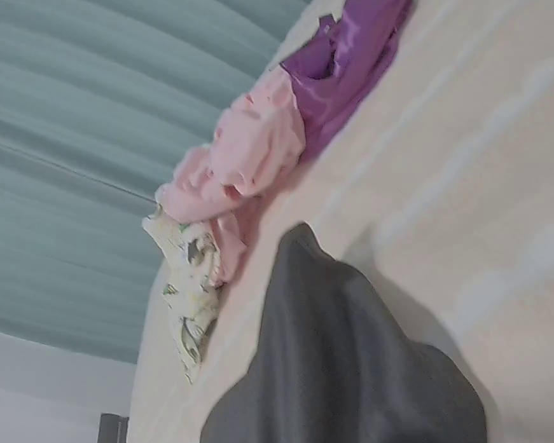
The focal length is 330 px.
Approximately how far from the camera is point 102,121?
161.6 centimetres

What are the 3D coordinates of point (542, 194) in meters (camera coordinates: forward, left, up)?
(0.101, -0.098, 0.017)

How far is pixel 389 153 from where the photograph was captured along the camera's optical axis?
21.5 cm

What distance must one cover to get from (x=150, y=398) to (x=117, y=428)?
208.3 centimetres

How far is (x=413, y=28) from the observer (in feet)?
0.898

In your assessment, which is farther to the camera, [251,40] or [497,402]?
[251,40]

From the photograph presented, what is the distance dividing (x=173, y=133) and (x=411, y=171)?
1.658 metres

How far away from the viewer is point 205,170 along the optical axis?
1.258 feet

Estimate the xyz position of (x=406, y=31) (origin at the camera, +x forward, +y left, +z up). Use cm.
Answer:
(28.3, -10.5, 18.2)

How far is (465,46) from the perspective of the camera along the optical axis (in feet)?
0.636

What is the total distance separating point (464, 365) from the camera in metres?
0.099

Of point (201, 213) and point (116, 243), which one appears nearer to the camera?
point (201, 213)

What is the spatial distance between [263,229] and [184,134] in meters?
1.451

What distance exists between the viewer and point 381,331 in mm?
120

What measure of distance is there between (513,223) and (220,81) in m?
1.624

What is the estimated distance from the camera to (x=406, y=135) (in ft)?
0.679

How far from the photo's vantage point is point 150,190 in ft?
6.051

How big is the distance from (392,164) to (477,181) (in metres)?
0.074

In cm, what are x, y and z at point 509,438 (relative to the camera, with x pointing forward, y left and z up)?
(7.0, -7.1, -6.6)

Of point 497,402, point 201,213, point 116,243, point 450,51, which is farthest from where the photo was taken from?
point 116,243

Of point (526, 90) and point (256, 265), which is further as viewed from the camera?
point (256, 265)

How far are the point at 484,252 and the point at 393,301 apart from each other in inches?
2.05

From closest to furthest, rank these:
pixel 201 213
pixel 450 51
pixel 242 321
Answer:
pixel 450 51 → pixel 242 321 → pixel 201 213
